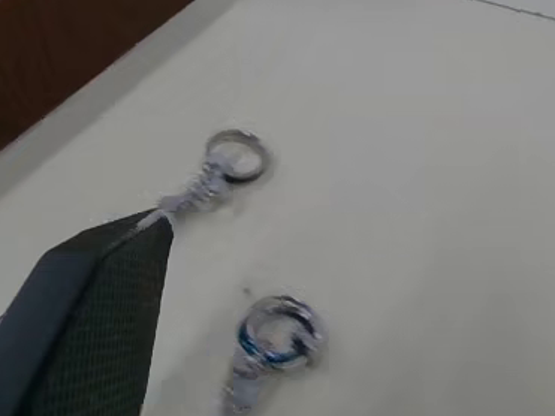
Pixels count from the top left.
<question>what is distance of the spot at (144, 352) to the camera
I need it in centimeters.</question>
<answer>8.9 cm</answer>
<question>Let me know the depth of the spot at (9, 92). I need it in centimeters.</question>
<answer>22.4 cm</answer>
<question>Tell me by how much the spot at (184, 89) is farther from the camera than the spot at (189, 171). I need it in centimeters.</question>
<answer>3.2 cm</answer>
<question>For the log: distance between the spot at (9, 92) and the spot at (349, 320)? I need it in centimeters.</question>
<answer>15.6 cm</answer>
